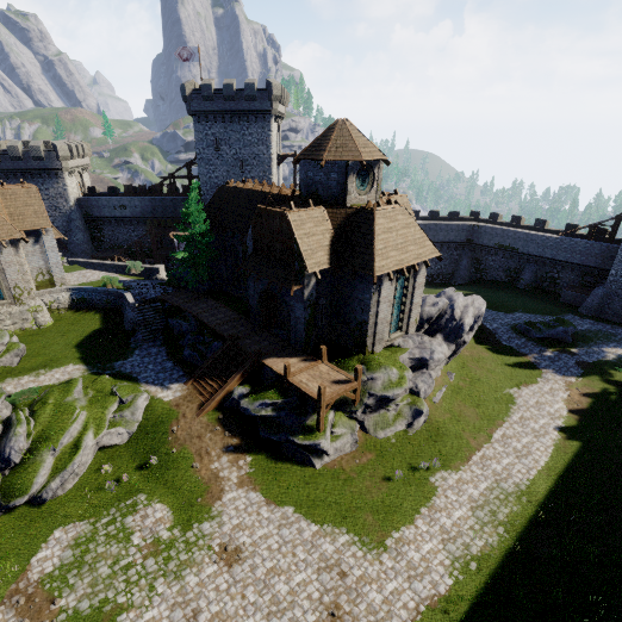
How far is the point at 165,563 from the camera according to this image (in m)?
16.2

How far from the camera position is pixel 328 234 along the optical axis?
24.6m

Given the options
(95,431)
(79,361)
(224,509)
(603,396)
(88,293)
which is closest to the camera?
(224,509)

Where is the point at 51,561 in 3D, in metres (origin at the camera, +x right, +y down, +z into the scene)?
(-11.69, 11.30, 15.97)

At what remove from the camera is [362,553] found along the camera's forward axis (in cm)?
1716

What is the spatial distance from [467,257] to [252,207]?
35.9 m

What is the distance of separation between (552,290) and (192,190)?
44346mm

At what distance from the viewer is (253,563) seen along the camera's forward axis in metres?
16.5

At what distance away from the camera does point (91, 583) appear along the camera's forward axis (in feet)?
50.1

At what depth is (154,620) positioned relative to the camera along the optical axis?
14179mm

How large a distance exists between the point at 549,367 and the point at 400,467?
1903cm

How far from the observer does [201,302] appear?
1308 inches

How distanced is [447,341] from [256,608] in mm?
21126

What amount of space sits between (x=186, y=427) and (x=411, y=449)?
544 inches

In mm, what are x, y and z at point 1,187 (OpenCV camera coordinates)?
(-27497, -10916, 32898)

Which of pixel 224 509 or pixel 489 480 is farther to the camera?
pixel 489 480

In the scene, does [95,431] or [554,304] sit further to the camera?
[554,304]

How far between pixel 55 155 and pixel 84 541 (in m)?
48.6

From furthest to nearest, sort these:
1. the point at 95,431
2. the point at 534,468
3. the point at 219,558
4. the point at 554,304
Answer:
the point at 554,304 → the point at 534,468 → the point at 95,431 → the point at 219,558

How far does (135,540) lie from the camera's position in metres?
17.1

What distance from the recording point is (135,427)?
22173 millimetres

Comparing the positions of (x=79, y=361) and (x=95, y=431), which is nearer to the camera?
(x=95, y=431)

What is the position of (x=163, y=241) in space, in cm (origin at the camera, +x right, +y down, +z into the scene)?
(-2175, -1017, 5548)
